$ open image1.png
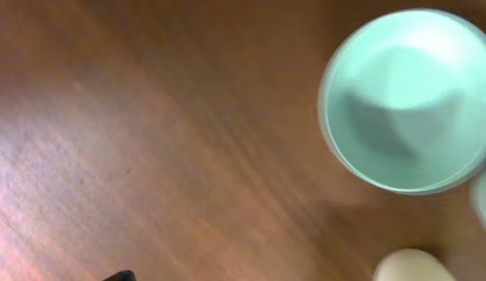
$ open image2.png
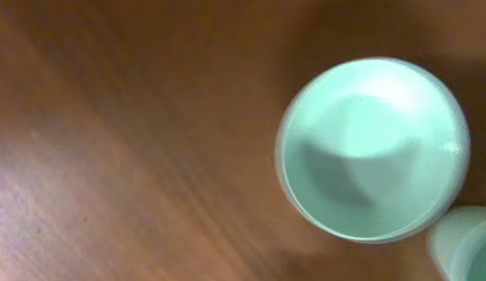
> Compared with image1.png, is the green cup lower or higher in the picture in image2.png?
Lower.
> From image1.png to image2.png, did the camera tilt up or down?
Up.
